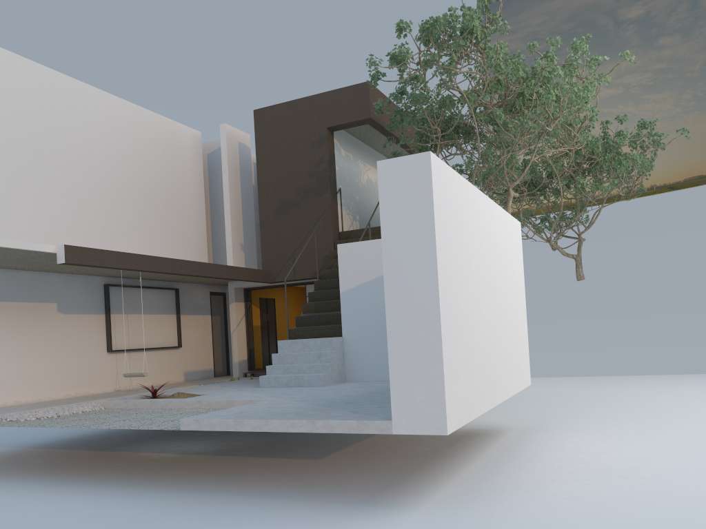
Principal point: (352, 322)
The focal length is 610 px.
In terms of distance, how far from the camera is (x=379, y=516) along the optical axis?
501cm

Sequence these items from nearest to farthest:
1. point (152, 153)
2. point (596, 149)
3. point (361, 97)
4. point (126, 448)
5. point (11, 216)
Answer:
point (126, 448)
point (11, 216)
point (361, 97)
point (152, 153)
point (596, 149)

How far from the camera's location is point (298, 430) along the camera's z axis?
5612 mm

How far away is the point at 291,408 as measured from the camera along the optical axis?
655 cm

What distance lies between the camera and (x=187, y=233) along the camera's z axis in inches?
540

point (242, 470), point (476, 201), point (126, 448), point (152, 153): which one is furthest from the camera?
point (152, 153)

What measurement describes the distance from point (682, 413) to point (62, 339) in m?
10.3

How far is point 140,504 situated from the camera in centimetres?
585

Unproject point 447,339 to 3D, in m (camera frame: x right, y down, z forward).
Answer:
(0.81, 0.15, 5.17)

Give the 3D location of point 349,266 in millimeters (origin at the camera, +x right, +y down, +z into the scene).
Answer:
(-61, -903, 9849)

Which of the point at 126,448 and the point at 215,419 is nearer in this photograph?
the point at 215,419

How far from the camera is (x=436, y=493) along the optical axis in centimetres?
563

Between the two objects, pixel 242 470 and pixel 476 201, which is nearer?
pixel 476 201

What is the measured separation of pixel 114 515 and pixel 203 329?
343 inches

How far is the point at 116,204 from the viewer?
11884 mm

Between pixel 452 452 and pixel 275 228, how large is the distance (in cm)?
718

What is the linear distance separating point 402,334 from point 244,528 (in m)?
2.05

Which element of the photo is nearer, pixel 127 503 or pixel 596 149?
pixel 127 503

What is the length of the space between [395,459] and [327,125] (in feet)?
25.3

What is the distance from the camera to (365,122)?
40.1 ft

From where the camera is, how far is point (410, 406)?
5.14m

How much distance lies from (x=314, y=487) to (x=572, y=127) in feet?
30.2

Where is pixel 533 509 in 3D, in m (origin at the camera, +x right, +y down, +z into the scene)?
(1.48, 1.53, 4.98)
